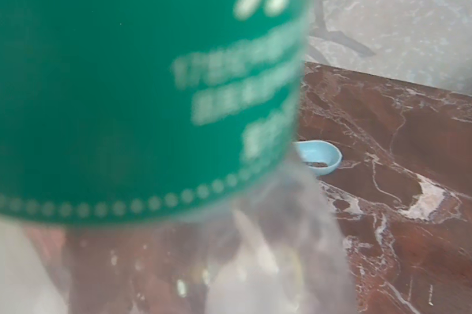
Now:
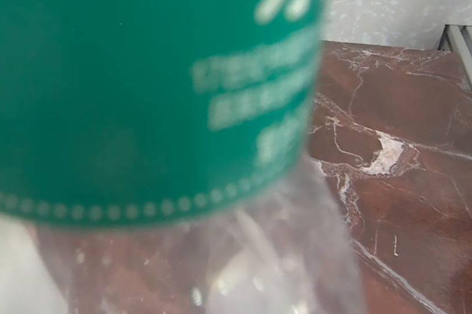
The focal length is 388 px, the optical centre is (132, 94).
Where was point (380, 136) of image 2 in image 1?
[421, 179]
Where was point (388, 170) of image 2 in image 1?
[427, 216]
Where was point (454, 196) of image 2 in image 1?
out of view
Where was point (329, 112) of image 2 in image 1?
[369, 148]
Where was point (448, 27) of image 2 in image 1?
out of view
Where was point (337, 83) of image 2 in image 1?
[379, 119]
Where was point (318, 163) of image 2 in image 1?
[355, 200]
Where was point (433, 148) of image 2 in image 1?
out of view
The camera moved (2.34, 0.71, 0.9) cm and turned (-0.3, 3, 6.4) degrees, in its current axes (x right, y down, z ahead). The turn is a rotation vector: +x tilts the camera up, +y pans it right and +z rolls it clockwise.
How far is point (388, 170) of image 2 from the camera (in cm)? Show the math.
Same point in image 1: (427, 216)
Lens distortion: small, but non-square pixels can throw off triangulation
Depth by eye ~ 35.0 cm
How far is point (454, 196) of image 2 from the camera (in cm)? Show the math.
Same point in image 1: out of view, so can't triangulate
Depth by eye ~ 32.0 cm
